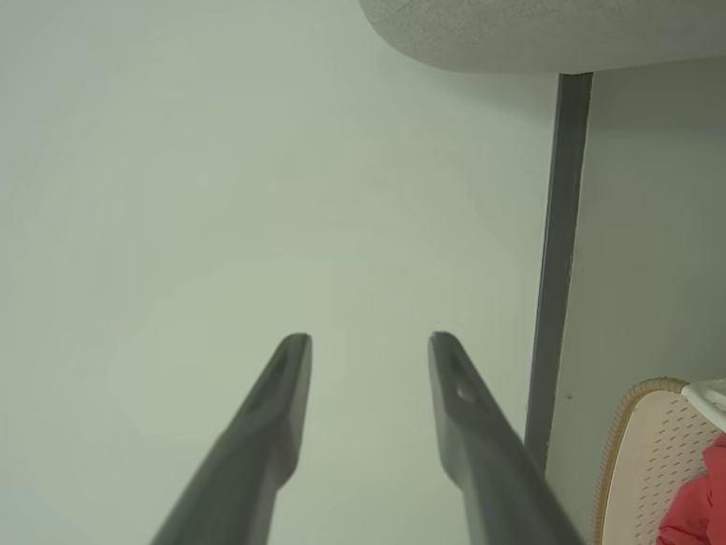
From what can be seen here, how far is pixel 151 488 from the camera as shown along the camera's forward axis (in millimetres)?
637

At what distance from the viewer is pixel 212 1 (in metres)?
0.49

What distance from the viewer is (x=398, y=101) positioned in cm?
56.0

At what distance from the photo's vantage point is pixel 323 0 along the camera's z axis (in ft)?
1.67

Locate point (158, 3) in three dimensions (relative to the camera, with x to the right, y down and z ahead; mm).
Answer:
(-193, -253, 476)

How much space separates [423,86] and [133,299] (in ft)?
1.37

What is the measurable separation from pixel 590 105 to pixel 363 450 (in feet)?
1.93

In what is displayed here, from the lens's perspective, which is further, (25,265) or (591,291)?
(591,291)

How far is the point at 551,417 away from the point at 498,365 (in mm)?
174

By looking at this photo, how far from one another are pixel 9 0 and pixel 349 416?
595 millimetres

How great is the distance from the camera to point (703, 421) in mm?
415

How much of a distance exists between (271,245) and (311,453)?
33.1 centimetres

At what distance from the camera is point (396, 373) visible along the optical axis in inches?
26.78

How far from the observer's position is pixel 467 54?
0.36 meters

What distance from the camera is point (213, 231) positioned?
0.55 meters

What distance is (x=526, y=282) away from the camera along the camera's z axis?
2.247 feet

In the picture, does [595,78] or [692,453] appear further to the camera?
[595,78]

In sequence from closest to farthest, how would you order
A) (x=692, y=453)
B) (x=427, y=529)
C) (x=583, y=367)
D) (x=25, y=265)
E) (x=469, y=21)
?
(x=469, y=21) → (x=692, y=453) → (x=25, y=265) → (x=583, y=367) → (x=427, y=529)

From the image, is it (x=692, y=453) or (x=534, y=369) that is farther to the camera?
(x=534, y=369)

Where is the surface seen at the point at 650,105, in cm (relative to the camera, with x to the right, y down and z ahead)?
(32.2, -18.7, 52.0)

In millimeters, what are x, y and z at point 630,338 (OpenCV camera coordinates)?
(354, 86, 587)

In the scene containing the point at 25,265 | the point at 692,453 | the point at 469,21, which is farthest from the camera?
the point at 25,265

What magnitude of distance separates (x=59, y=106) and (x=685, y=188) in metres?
0.64
